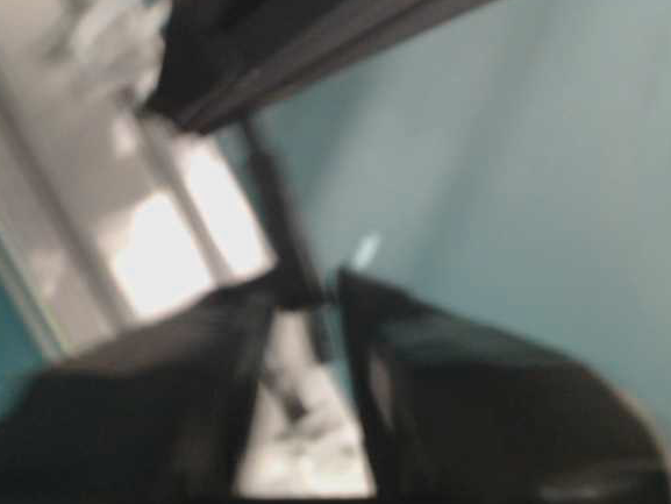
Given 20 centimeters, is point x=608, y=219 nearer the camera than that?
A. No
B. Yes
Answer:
A
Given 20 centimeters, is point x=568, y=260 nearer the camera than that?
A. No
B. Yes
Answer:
A
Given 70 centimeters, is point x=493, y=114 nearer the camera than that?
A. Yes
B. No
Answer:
A
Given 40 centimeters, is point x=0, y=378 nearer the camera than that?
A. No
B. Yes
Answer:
B
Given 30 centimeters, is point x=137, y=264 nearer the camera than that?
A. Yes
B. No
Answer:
A
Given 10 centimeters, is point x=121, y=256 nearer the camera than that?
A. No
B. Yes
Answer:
A
